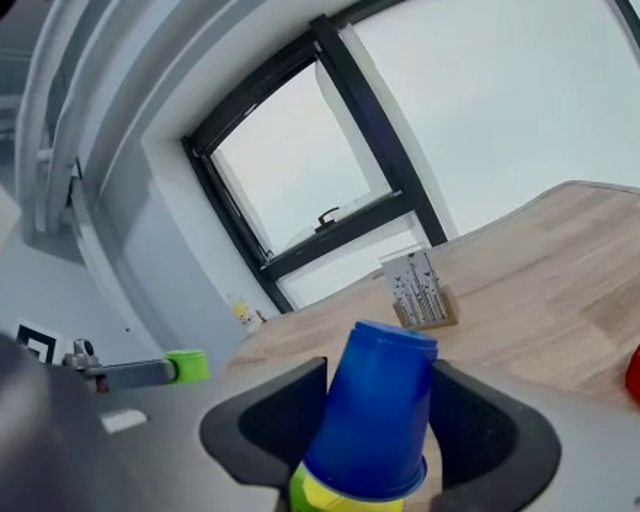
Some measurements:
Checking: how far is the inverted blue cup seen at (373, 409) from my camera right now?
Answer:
8.4 cm.
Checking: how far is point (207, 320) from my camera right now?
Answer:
111.4 cm.
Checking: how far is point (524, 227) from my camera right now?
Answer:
37.2 cm.
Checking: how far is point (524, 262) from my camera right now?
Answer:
29.0 cm.
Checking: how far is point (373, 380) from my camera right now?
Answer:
8.8 cm.
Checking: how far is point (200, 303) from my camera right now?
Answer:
108.2 cm.
